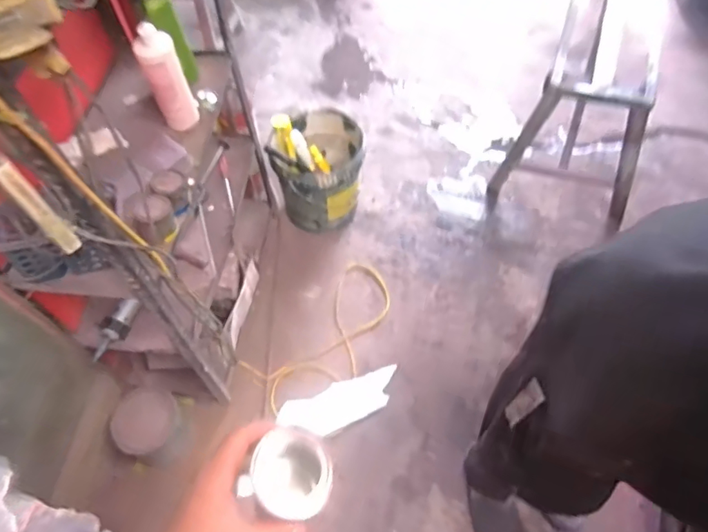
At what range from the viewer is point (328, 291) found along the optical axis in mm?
1620

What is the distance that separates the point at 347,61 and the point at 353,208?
85.3 cm

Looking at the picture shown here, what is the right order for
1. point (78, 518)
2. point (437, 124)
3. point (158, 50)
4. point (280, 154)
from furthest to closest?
point (437, 124)
point (280, 154)
point (158, 50)
point (78, 518)

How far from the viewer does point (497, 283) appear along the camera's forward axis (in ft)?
5.27

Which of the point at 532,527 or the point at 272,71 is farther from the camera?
the point at 272,71

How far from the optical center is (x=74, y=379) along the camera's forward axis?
119.2 centimetres

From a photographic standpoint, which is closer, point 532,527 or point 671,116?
point 532,527

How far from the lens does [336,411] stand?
1441 millimetres

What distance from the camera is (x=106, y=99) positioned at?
114.5 cm

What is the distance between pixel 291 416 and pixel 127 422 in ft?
1.42

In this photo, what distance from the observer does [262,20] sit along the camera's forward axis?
218.8cm

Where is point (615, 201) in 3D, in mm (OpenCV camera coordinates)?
(797, -202, 1618)

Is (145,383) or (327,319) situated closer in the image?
(145,383)

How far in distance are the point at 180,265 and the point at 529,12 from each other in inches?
73.56

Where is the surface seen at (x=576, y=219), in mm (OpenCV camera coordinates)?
(750, -160, 1786)

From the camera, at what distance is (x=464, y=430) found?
1.44 m

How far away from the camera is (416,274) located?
1644mm

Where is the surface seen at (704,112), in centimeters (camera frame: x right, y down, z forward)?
(145.2, -64.5, 220.3)

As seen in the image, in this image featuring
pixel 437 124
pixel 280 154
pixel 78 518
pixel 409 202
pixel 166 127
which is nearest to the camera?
pixel 78 518

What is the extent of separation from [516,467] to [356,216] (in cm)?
102.2

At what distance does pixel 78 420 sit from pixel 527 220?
1434 millimetres

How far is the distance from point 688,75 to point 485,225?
1.29 meters

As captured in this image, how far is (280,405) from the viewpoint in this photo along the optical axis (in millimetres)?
1431
